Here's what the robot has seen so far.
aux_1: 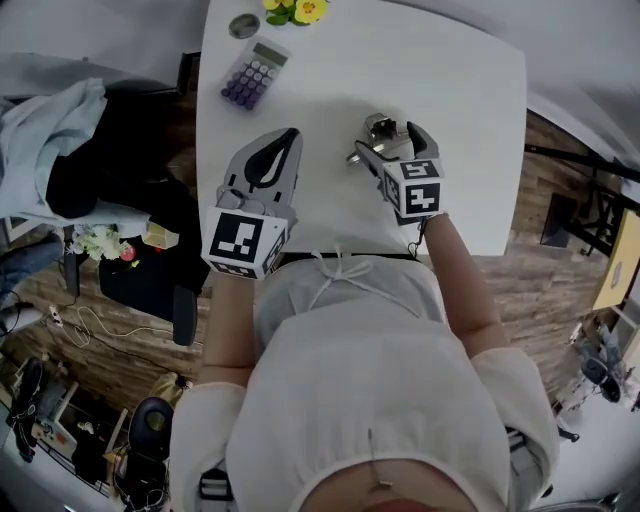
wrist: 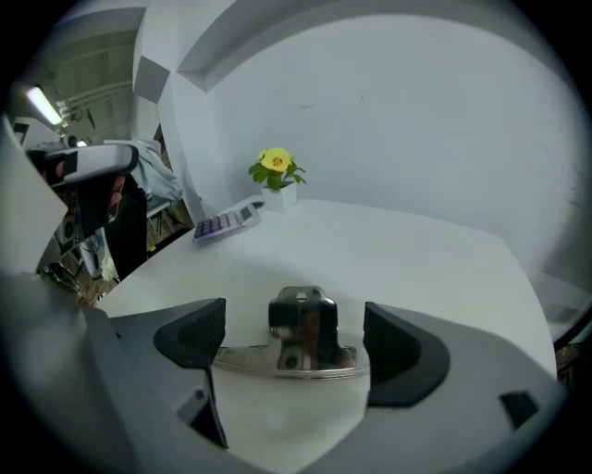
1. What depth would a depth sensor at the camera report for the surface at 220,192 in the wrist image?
About 30.3 inches.
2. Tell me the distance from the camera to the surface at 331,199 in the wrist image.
About 19.6 inches.
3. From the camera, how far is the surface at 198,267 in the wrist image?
About 8.8 inches.
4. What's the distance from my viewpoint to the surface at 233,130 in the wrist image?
About 21.7 inches.
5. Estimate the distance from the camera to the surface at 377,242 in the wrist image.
About 9.1 inches.
